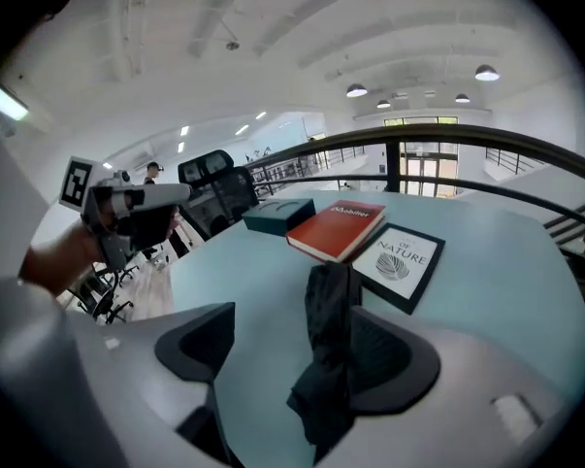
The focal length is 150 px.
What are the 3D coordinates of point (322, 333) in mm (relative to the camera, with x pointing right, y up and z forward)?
(36, -118, 152)

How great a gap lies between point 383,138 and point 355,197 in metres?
0.308

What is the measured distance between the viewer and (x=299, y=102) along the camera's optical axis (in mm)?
3293

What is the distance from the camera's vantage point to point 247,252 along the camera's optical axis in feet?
1.415

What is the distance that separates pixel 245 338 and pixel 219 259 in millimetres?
297

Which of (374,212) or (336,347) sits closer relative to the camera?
(336,347)

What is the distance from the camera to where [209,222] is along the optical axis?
2.653ft

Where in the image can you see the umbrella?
(330, 312)

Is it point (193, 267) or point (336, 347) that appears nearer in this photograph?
point (336, 347)

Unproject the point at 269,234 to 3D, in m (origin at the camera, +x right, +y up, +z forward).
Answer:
(-0.080, -0.002, 0.494)

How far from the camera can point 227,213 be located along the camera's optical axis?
2.871 feet

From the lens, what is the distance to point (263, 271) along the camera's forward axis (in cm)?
34.3

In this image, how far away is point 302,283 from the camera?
0.926 ft

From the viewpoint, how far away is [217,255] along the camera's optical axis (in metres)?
0.467

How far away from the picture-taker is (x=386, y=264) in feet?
0.814

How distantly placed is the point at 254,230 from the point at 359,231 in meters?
0.381

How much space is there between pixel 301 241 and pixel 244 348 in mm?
248

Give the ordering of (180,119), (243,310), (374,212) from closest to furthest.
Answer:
(243,310) < (374,212) < (180,119)
